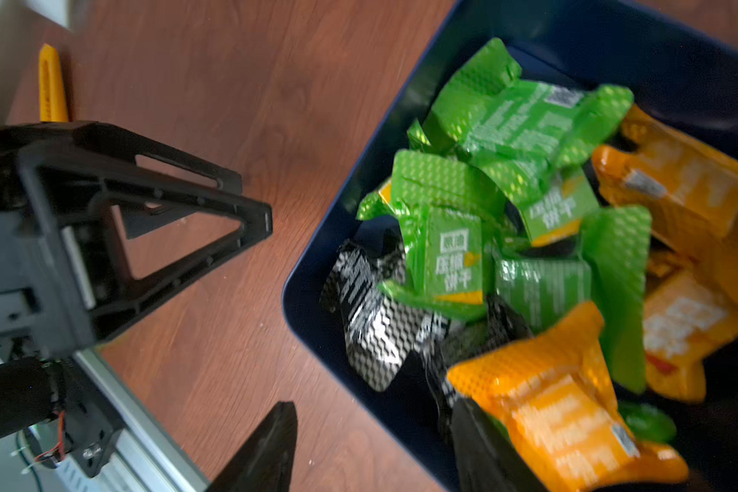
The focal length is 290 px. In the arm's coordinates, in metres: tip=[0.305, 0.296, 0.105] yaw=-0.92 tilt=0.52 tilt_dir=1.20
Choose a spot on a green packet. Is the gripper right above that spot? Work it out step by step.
Green packet: at (541, 286)
Spot straight below the gripper: (414, 355)
Gap right in the picture ≈ 0.058 m
Gap up in the picture ≈ 0.037 m
Picture right, in the arm's axes = (cos(yaw), sin(yaw)) = (cos(-0.92), sin(-0.92)) = (0.606, -0.796)
Picture up, in the arm's axes = (-sin(yaw), cos(yaw)) = (0.796, 0.606)
Move = gap right × picture right + gap up × picture up = 0.058 × (0.606, -0.796) + 0.037 × (0.796, 0.606) = (0.065, -0.024) m
Target = tip + move = (0.305, 0.296) + (0.065, -0.024) = (0.370, 0.272) m
Distance to move = √(0.065² + (-0.024)²) = 0.069 m
Lined up (within 0.02 m)? 0.069 ≥ 0.02, so no
